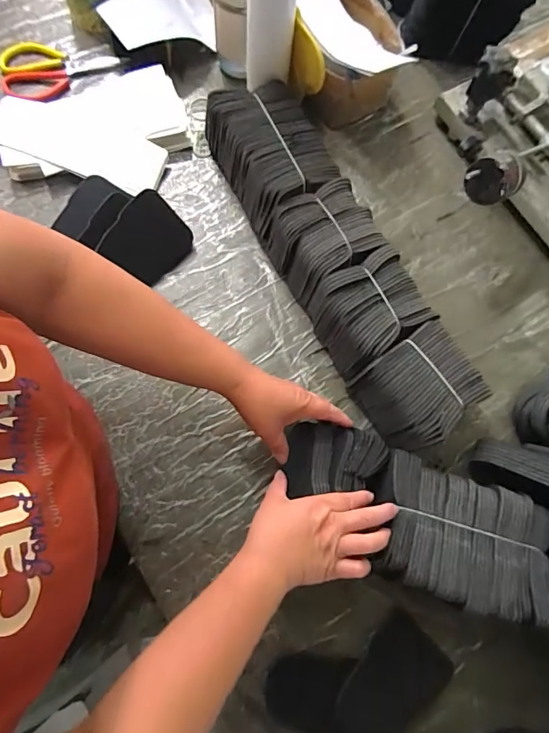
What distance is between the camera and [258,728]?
0.49 m

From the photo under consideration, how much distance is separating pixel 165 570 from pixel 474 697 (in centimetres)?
39.1

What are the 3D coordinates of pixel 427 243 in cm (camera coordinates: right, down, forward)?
(23.5, -18.8, 68.3)

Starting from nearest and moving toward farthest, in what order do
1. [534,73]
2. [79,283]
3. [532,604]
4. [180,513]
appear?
[79,283] → [532,604] → [180,513] → [534,73]

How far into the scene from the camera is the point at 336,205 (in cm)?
59.7

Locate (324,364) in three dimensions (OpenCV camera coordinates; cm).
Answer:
(7.0, -0.3, 62.1)

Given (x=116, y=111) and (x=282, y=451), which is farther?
(x=116, y=111)

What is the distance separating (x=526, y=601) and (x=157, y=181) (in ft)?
2.34

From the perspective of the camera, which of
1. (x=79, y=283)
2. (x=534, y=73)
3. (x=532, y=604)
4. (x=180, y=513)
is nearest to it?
(x=79, y=283)

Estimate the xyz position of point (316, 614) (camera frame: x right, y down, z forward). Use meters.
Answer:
(0.051, 0.299, 0.538)

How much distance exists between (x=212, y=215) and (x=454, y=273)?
1.226 ft

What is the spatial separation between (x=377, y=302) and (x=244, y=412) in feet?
0.72

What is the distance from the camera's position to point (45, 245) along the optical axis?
36.5 cm

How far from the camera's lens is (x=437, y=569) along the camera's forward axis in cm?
46.5

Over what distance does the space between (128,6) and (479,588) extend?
2.996 feet

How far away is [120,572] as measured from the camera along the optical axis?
643mm

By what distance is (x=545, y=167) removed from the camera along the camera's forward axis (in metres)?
0.65

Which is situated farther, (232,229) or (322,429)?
(232,229)

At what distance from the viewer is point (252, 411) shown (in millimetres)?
474

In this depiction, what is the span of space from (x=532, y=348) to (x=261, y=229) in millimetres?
423

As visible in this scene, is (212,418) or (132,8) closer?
(212,418)

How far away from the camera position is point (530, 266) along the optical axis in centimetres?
68.2

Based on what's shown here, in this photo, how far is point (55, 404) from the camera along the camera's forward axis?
12.53 inches
